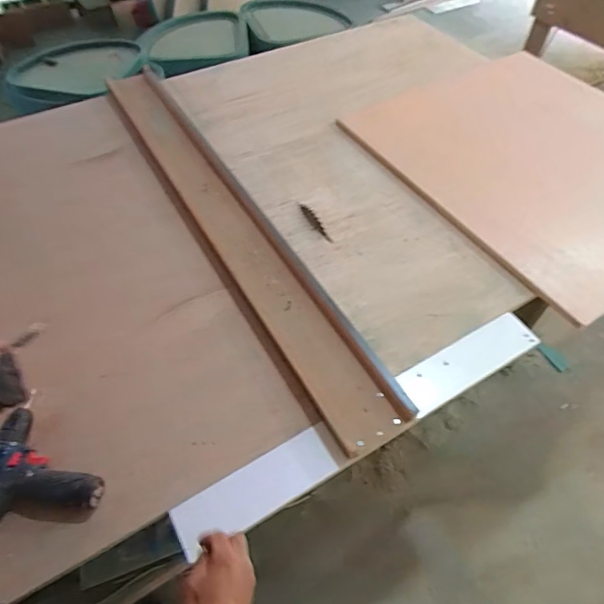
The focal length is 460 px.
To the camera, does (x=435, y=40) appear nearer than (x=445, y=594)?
No

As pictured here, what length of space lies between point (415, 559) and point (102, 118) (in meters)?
1.58

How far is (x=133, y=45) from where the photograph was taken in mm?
2329

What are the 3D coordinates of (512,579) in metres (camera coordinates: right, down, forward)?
(0.629, 0.829, 1.359)

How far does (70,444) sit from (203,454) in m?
0.22

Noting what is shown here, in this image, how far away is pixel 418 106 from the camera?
137.2 cm

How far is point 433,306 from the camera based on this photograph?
3.047 feet

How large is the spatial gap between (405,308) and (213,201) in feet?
1.71

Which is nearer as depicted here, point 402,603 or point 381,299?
point 381,299

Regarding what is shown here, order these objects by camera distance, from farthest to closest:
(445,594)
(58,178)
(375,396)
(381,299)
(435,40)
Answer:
(435,40), (445,594), (58,178), (381,299), (375,396)

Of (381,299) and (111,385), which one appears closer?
(111,385)

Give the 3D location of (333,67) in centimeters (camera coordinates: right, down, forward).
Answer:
(10.2, -76.7, 148.8)

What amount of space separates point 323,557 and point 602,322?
4.879 feet

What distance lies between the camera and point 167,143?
118.0 cm

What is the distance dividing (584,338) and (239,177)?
1.54m

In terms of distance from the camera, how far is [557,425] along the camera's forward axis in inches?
64.41

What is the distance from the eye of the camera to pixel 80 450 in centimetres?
74.4

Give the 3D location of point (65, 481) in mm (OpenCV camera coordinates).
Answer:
(-350, 265, 674)

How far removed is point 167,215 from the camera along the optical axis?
1.08m

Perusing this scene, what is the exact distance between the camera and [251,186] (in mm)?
1154

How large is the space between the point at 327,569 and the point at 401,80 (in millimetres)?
1498

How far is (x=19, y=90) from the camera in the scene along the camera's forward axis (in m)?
2.15

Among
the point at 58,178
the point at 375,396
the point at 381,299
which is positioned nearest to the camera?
the point at 375,396
